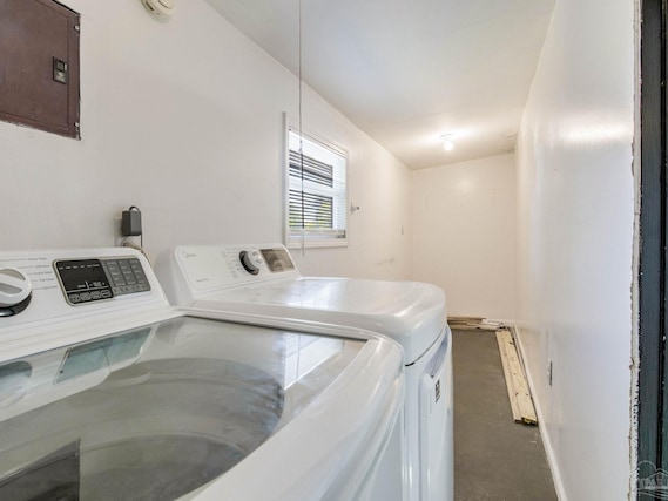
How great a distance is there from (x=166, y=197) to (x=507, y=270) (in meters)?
4.44

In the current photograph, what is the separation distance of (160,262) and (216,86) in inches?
32.7

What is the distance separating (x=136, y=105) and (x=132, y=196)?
31 centimetres

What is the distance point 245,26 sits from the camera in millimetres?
1477

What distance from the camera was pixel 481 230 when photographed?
15.0 ft

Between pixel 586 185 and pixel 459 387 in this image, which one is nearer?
pixel 586 185

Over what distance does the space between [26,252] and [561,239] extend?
189 cm

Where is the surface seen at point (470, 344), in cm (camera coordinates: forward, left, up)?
(374, -152, -106)

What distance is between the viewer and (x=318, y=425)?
0.37 meters

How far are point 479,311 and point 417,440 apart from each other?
14.1 ft

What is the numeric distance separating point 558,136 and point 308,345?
158 centimetres

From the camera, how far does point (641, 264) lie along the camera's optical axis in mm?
704

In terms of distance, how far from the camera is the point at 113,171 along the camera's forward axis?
98 centimetres

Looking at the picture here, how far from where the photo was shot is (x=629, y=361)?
0.74 metres

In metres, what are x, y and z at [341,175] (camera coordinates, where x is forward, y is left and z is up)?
(2.58, -0.05, 0.60)

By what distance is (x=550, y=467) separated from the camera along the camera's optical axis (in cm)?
172

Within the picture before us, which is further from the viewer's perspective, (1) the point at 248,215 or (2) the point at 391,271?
(2) the point at 391,271

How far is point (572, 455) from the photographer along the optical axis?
1313 millimetres

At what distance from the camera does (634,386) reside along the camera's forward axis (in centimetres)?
72

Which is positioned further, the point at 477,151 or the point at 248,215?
the point at 477,151

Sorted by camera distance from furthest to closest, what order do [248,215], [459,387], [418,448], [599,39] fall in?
1. [459,387]
2. [248,215]
3. [599,39]
4. [418,448]

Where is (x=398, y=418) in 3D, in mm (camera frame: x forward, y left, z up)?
(609, -118, -312)

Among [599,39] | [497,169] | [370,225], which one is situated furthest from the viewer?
[497,169]
